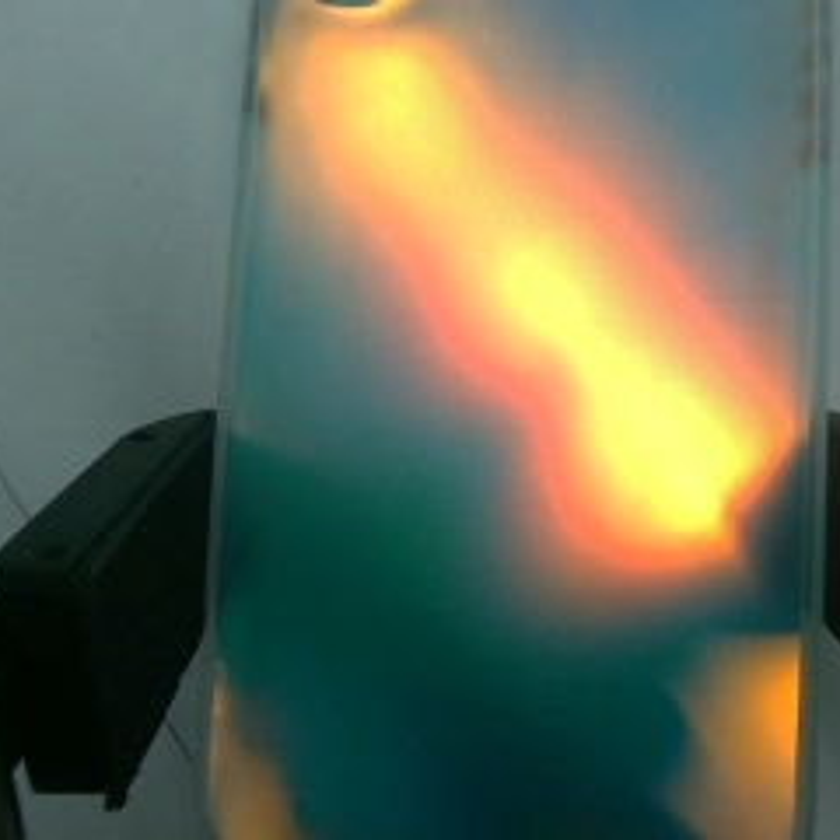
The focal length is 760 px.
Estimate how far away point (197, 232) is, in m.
0.10
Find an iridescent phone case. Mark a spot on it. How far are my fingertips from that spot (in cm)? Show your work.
Where the fingertips would meet: pixel (500, 463), depth ≈ 11.2 cm
Iridescent phone case: pixel (519, 474), depth ≈ 8.6 cm
Forward = object depth - fingertip depth = 8.6 - 11.2 = -2.6 cm
Right of the fingertips ≈ 0.0 cm
Down from the fingertips ≈ 0.0 cm
Total distance = √(forward² + right² + down²) = √((-2.6)² + 0.0² + 0.0²) = 2.6 cm
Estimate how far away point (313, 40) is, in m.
0.09
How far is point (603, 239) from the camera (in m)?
0.09
